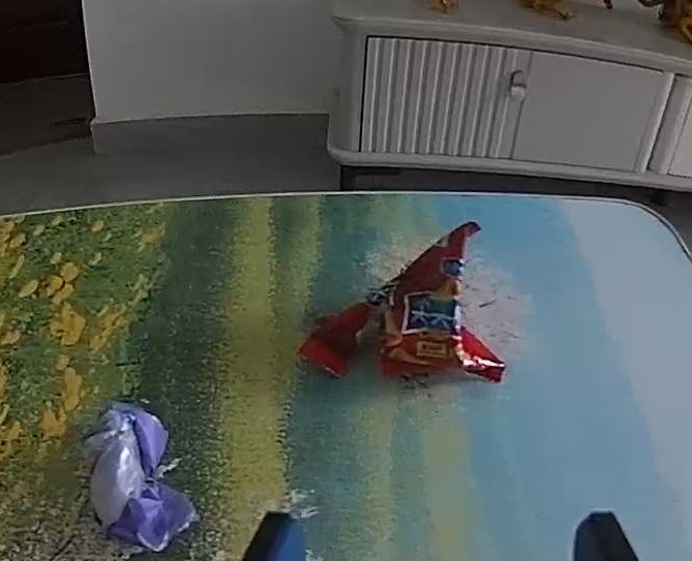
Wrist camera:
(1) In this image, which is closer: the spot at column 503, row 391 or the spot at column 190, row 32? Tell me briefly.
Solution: It's the spot at column 503, row 391.
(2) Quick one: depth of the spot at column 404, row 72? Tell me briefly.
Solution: Approximately 107.7 centimeters.
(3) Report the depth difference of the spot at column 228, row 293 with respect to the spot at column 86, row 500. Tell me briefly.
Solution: Estimated 10.6 centimeters.
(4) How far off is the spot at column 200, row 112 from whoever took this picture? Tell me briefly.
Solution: 144.7 centimeters from the camera.
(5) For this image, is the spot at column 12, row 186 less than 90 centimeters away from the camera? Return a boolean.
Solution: False
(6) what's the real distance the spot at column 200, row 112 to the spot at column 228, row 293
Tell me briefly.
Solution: Around 119.3 centimeters.
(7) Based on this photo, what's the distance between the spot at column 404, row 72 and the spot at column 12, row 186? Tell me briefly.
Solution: That's roughly 98.9 centimeters.
